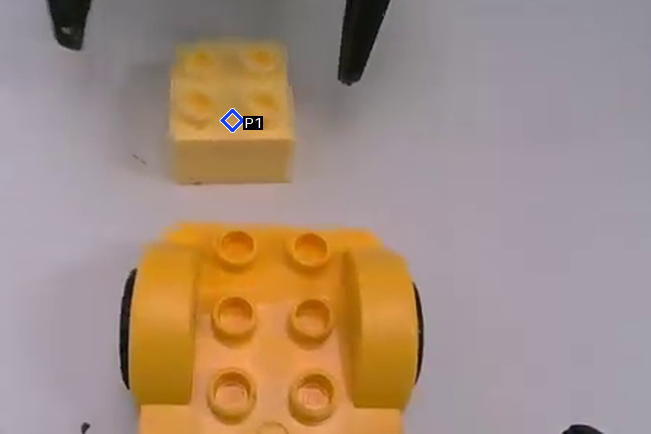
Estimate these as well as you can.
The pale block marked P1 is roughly 1.3 in across.
